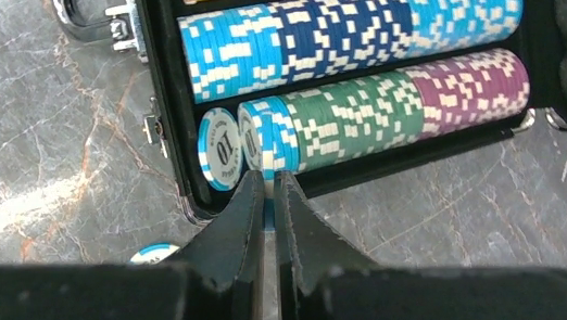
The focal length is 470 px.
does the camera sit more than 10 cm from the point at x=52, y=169 Yes
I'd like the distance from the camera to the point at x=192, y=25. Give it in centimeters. 19.6 cm
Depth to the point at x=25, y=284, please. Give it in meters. 0.033 m
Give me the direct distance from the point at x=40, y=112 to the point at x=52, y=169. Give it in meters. 0.028 m
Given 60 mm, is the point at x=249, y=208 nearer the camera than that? No
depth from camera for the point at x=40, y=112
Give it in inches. 8.7 in
